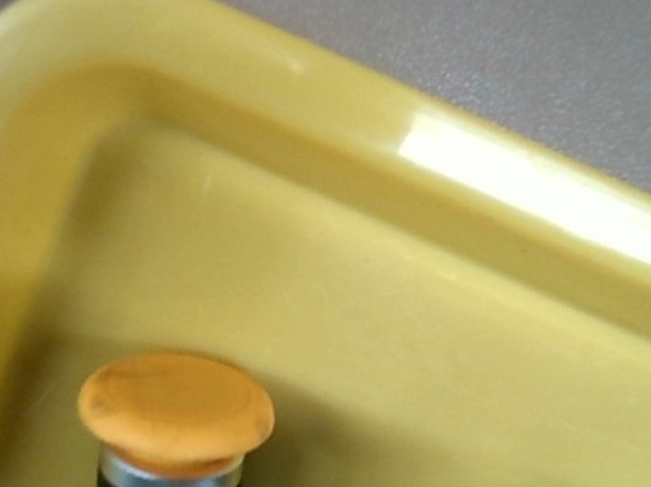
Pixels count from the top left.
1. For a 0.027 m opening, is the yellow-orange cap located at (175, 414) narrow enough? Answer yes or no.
No.
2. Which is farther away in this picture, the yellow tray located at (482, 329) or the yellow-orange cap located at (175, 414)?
yellow tray
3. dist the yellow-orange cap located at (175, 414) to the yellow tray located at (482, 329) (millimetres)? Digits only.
71
